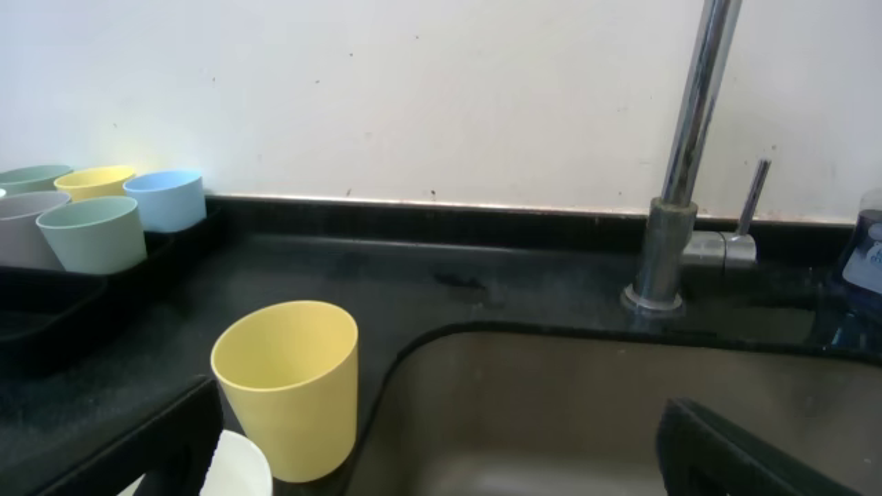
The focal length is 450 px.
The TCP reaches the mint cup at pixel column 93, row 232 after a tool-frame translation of 307 mm to the left, 93 mm down and 277 mm forward.
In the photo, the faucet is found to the right of the gripper.
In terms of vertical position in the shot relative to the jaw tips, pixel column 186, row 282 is further up.
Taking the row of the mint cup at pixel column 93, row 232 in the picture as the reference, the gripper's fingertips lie below it.
